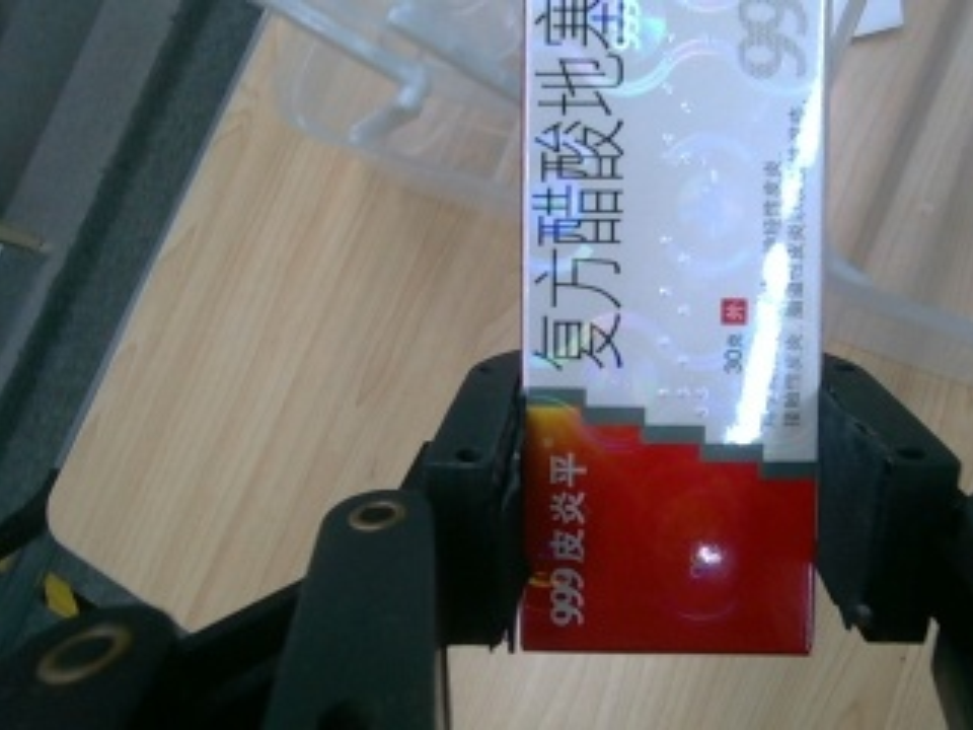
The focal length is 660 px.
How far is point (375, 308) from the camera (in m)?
0.372
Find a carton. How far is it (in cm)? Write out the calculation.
Position in the image: (664, 323)
Edge pixels: (525, 323), (820, 328)
Span in the image = √((820 - 525)² + (328 - 323)²) = 295 px
Real span ≈ 3.9 cm
Depth = focal length · real span / span in the image = 660 · 3.9 / 295 = 8.7 cm
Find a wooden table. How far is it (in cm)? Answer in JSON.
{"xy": [256, 378], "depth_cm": 38.6}
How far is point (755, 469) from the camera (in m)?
0.086
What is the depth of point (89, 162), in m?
1.247
